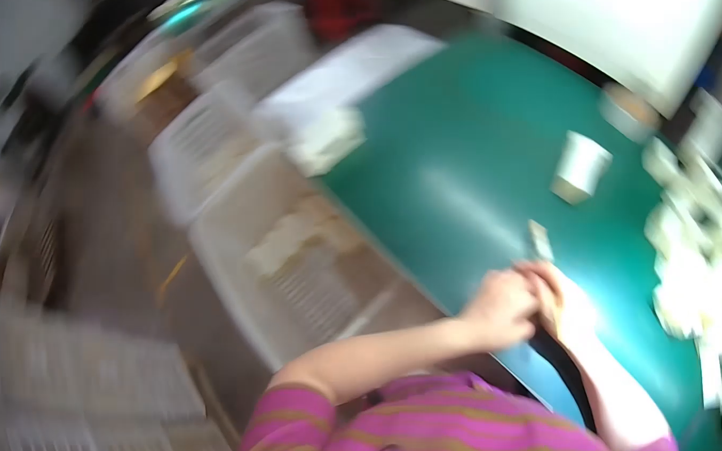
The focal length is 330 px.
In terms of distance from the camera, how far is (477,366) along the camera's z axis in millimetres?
516

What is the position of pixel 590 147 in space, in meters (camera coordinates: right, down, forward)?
(0.353, -0.130, 0.413)

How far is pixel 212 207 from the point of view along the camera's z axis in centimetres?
81.6

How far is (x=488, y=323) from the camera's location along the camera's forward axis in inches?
14.42

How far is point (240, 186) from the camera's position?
84.4 centimetres

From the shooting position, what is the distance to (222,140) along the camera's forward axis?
1167mm

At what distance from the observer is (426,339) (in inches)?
14.05

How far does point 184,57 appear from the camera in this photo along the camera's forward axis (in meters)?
1.265

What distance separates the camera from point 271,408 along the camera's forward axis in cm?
28.3

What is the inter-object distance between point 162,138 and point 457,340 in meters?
1.189

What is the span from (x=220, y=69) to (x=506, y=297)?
1.551m

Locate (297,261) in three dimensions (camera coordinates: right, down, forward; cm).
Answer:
(-19.0, 10.4, 96.3)

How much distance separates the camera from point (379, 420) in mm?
259

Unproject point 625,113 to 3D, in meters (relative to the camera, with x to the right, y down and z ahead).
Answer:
(0.501, -0.233, 0.455)
